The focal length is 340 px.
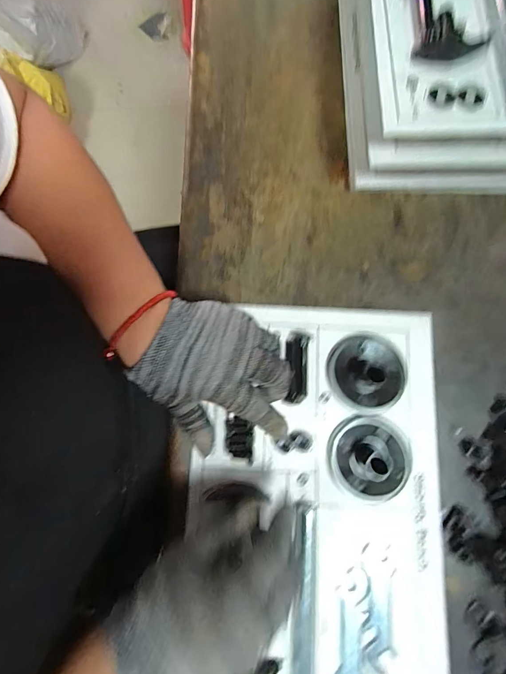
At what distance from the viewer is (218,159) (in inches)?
13.84

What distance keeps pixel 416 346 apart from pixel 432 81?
230 millimetres

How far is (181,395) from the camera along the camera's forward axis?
10.05 inches

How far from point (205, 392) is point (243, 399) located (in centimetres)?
2.7

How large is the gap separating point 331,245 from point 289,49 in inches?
9.93

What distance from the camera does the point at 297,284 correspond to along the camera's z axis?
1.139ft

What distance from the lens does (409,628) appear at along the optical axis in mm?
326

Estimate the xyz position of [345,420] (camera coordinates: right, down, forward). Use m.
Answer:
(0.088, 0.074, 0.335)

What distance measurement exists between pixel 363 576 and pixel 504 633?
12.1 cm

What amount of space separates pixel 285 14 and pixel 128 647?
607mm

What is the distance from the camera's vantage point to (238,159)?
1.159 feet

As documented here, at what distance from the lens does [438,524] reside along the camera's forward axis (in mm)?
331

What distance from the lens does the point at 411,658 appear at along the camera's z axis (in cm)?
32.4

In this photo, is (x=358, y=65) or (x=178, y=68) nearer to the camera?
(x=358, y=65)

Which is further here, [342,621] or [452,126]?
[342,621]

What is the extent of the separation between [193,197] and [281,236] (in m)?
0.106

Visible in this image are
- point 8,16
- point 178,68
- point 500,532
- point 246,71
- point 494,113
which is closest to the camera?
point 494,113

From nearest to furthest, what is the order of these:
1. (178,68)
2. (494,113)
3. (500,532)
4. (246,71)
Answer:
(494,113) < (500,532) < (246,71) < (178,68)

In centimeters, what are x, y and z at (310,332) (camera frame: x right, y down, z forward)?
(5.8, -0.9, 33.6)

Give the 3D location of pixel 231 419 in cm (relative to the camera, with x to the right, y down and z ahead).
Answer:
(-2.0, 7.3, 33.1)

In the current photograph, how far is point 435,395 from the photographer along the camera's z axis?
33.9 centimetres

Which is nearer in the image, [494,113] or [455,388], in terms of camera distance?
[494,113]

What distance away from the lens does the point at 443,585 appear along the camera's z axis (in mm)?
331
